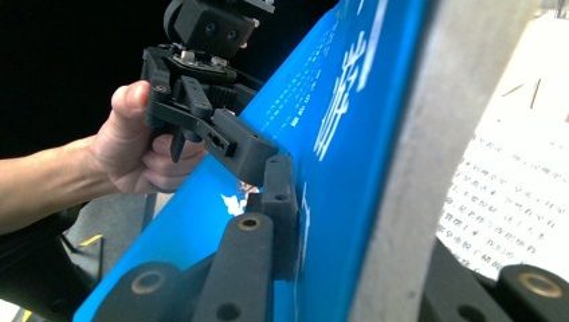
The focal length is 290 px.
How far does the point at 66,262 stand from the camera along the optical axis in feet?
1.32

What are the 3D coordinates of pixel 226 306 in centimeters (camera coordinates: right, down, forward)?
(-1.0, 2.4, 4.8)

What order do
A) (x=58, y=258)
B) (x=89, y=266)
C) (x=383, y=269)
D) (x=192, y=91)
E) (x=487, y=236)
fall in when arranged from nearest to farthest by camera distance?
(x=383, y=269) → (x=192, y=91) → (x=487, y=236) → (x=58, y=258) → (x=89, y=266)

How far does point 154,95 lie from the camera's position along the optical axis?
149 millimetres

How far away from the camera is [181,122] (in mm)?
151

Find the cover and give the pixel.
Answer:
(322, 134)

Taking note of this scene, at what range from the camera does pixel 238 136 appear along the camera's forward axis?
14.1 centimetres

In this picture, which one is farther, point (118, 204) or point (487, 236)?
point (118, 204)

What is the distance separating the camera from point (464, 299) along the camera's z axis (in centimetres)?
5.0

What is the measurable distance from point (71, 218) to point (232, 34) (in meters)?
0.30

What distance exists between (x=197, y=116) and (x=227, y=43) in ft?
0.33

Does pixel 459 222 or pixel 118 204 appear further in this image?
pixel 118 204

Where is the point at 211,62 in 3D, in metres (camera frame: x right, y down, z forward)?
(-0.057, -0.077, 0.227)

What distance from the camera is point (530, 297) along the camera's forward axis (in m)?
0.05

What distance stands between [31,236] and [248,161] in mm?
342

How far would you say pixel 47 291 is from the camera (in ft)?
1.27

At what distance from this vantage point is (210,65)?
21.9cm

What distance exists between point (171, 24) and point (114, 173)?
12.8cm
